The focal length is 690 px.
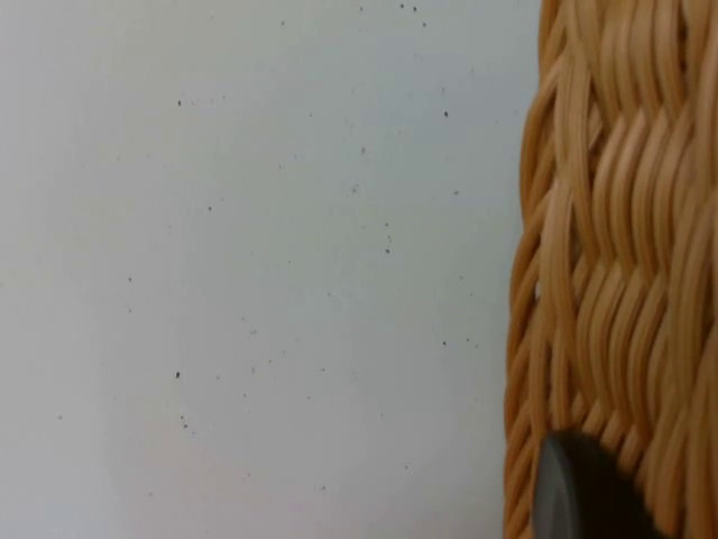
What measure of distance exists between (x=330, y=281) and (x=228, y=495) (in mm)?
68

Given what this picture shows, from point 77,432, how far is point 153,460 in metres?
0.02

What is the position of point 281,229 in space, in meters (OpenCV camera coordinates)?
(-0.024, -0.015, 0.198)

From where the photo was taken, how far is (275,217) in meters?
0.20

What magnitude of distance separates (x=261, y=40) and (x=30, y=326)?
0.10m

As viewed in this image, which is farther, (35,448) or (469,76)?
(469,76)

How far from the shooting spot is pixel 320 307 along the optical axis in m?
0.21

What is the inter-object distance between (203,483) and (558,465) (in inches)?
4.72

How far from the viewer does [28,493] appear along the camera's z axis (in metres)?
0.17

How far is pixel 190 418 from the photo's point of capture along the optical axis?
0.628 ft

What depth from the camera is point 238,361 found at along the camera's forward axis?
196mm

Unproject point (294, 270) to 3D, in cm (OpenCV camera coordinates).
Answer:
(-2.0, -0.3, 20.1)

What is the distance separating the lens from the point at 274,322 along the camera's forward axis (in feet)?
0.66

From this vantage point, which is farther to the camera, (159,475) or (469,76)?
(469,76)

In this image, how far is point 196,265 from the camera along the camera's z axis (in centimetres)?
18.8

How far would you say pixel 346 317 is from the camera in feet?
0.69
